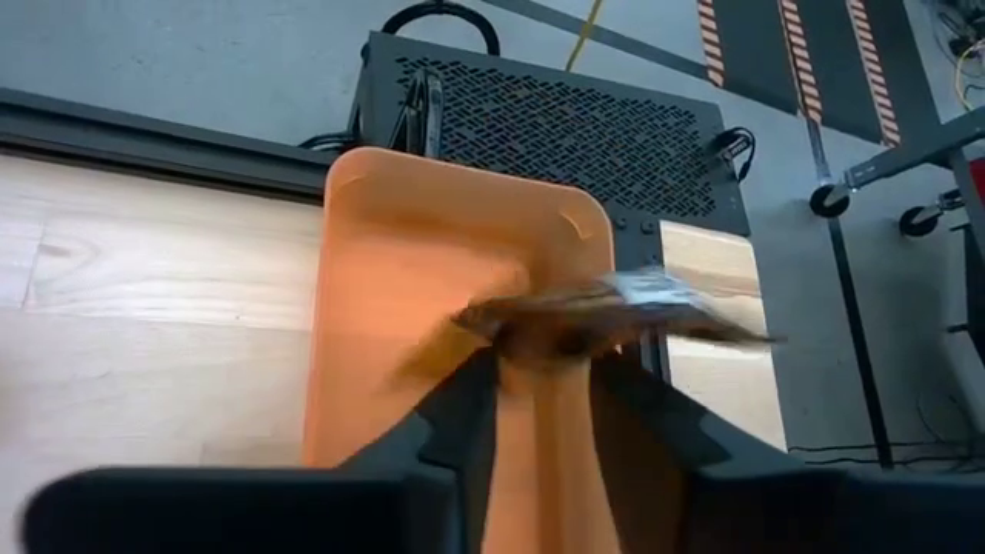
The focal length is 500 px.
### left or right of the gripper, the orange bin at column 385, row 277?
Confirmed: left.

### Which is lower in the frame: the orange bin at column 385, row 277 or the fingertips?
The fingertips are lower in the frame.

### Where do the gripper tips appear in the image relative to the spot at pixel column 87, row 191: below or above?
The gripper tips appear below the spot at pixel column 87, row 191 in the image.

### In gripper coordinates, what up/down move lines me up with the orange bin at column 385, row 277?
Shift 3.0 cm down.

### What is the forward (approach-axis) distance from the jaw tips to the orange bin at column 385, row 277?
13.5 cm ahead.

